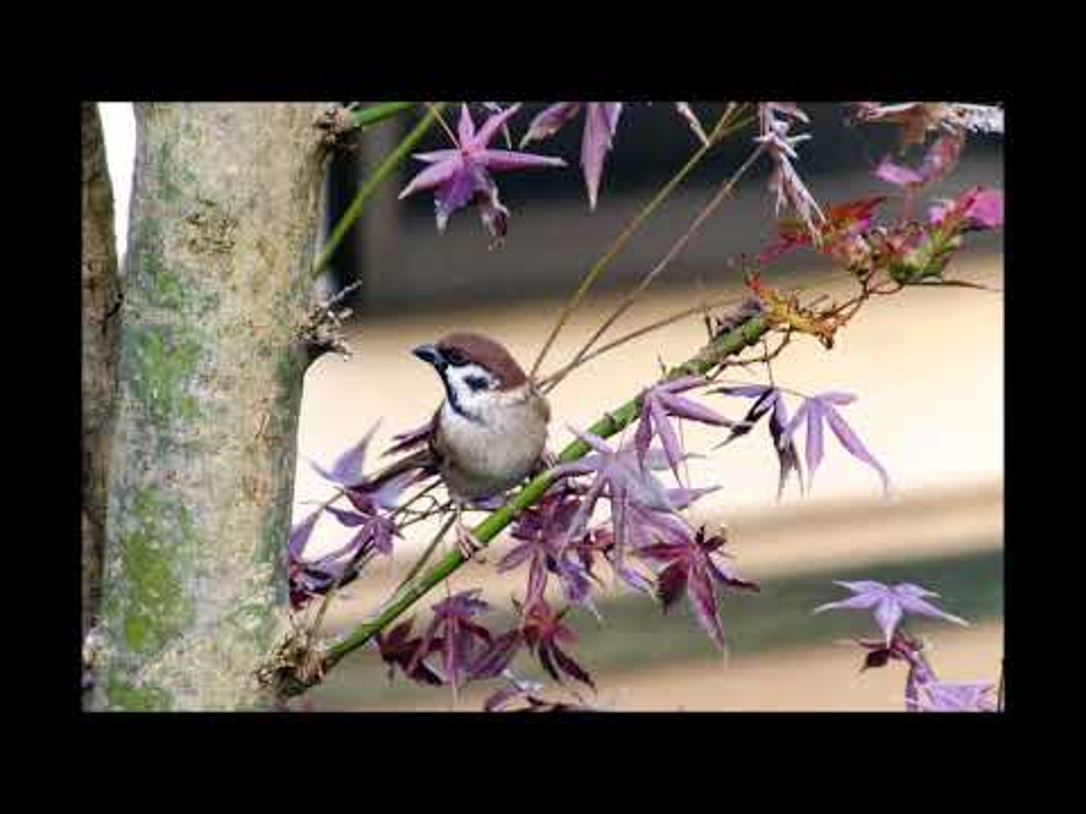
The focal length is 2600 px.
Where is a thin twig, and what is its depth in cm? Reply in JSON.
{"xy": [632, 231], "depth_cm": 109.1}
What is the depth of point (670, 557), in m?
1.075
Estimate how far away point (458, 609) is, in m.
1.133
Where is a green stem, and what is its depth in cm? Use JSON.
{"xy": [539, 487], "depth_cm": 107.4}
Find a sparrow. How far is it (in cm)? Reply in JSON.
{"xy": [478, 421], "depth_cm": 122.4}
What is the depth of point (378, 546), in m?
1.130
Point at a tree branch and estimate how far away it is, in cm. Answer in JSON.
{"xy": [96, 351], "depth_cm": 116.4}
